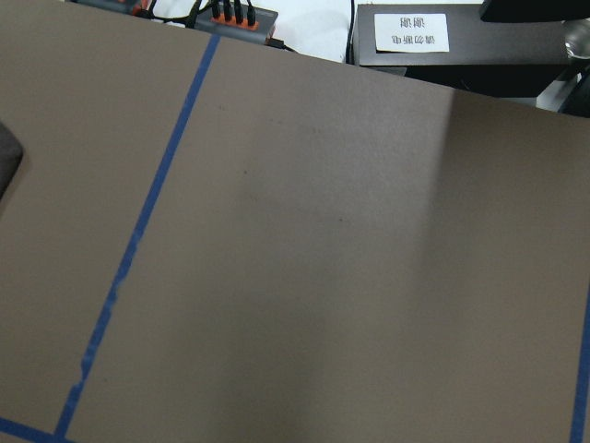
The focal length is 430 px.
Query: Less than 740 millimetres between the lens and the point at x=407, y=197?
Result: yes
Query: Camera distance of the point at x=536, y=54 (millimeters)?
Result: 468 millimetres
Query: Distance of the point at x=225, y=191 from the lens (millimeters)?
Result: 398 millimetres
Query: Which lies at the greater depth: the point at x=456, y=57 or the point at x=415, y=365?
Result: the point at x=456, y=57
Query: Tell me how far into the scene the point at x=426, y=341 sits, measured from the camera. Measure in millimeters.
Result: 361 millimetres
Query: Taking 500 millimetres as the threshold, is the point at x=206, y=174 beyond it from the camera?
Result: no
